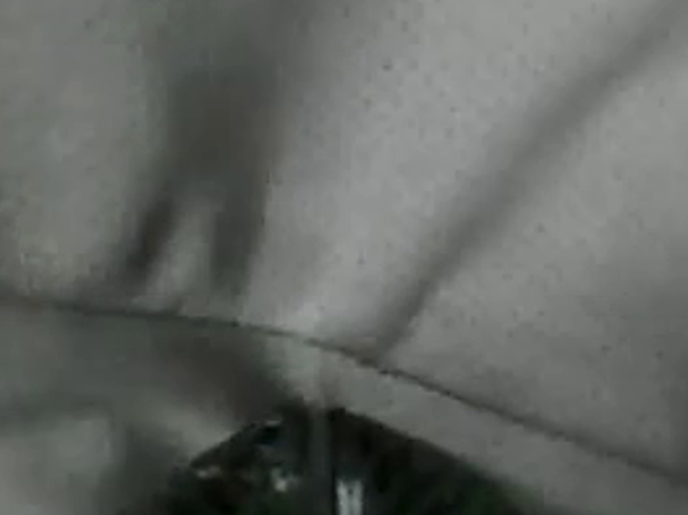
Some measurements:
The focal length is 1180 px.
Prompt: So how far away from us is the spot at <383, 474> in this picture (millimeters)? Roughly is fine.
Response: 115 mm.

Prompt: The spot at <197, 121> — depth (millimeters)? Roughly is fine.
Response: 105 mm.

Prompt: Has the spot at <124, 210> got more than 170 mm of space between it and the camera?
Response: No.

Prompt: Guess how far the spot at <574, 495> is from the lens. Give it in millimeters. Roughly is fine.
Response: 115 mm.

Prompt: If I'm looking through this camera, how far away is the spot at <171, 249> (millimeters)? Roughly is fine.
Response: 111 mm.

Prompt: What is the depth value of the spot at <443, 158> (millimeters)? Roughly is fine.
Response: 102 mm.

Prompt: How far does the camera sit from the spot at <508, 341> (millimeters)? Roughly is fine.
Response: 109 mm.

